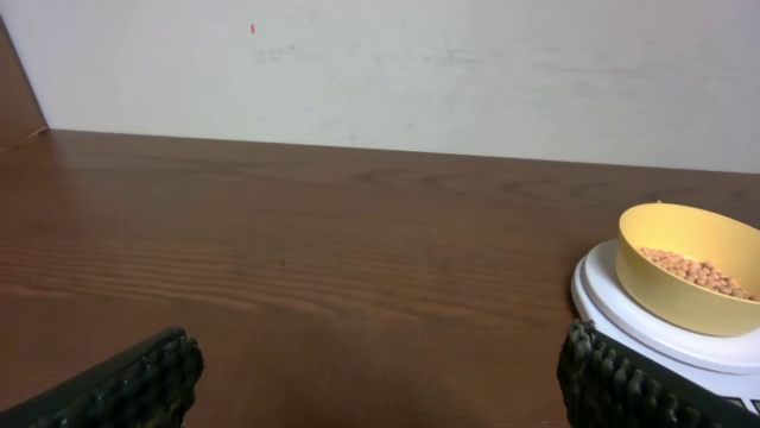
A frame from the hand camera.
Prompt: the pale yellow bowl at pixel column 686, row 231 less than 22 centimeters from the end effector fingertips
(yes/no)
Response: No.

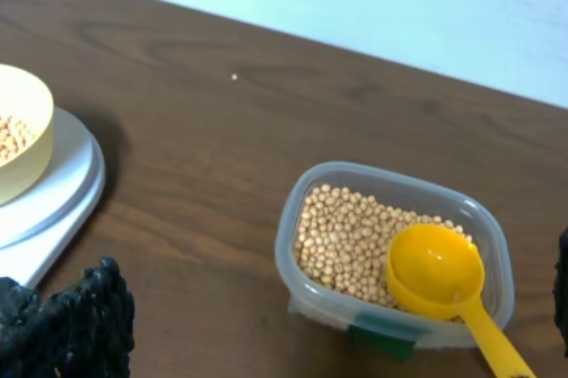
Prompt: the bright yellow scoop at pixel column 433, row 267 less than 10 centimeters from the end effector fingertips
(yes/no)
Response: No.

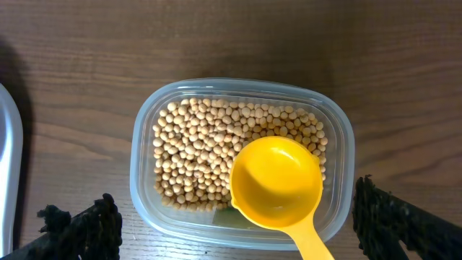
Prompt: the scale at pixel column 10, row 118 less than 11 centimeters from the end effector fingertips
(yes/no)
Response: No.

